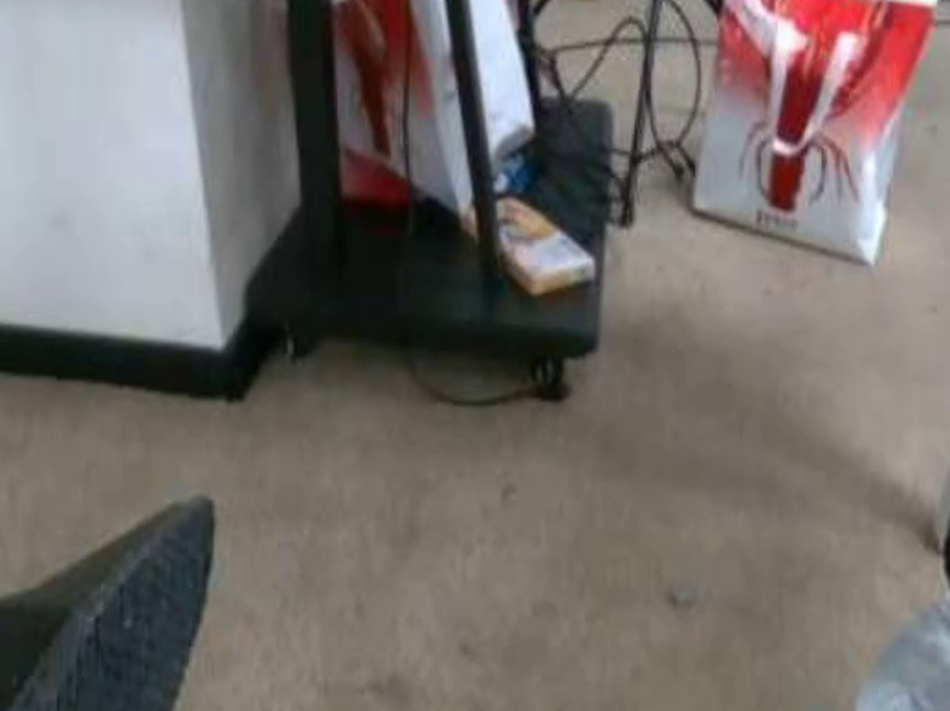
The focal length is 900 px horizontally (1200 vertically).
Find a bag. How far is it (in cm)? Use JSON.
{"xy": [824, 33], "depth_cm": 124.9}
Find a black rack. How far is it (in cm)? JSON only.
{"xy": [353, 272], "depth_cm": 108.4}
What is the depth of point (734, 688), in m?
0.769
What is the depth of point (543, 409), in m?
1.047
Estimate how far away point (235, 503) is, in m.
0.906
